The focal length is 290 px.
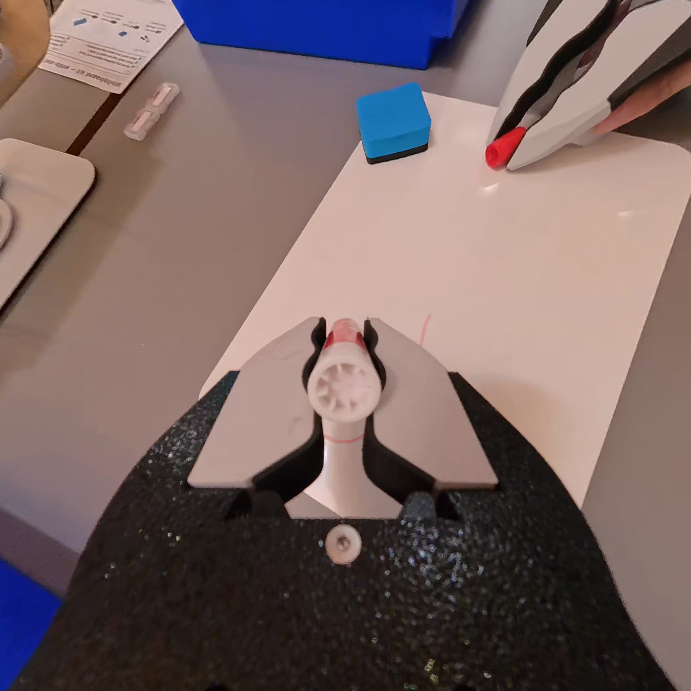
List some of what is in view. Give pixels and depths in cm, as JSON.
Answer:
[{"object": "printed sheet", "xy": [108, 40], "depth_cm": 35.1}, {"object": "blue bin", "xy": [317, 25], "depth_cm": 25.9}, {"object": "grey desk", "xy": [168, 224], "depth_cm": 25.4}]

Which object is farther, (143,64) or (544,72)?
(143,64)

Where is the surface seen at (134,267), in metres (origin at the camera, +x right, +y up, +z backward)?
(-0.179, 0.066, -0.246)

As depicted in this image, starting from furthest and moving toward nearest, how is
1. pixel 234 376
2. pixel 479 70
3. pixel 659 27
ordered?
pixel 479 70 → pixel 659 27 → pixel 234 376

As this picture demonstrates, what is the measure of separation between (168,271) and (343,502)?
0.222 meters

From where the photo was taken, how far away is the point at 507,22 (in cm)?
26.2

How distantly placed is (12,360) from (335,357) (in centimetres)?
31.6

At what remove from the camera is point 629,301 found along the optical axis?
0.178m

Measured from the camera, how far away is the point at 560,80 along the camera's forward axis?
21.0cm

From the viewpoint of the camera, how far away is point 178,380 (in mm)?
210

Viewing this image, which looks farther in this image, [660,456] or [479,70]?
[479,70]

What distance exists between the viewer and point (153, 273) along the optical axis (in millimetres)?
241

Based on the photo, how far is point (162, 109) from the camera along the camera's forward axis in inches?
11.62

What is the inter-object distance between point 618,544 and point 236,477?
0.641ft

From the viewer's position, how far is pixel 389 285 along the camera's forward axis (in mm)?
205

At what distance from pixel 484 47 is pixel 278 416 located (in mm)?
364

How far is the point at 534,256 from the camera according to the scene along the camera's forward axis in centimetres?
19.5

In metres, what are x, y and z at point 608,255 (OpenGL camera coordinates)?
(0.171, 0.058, -0.188)
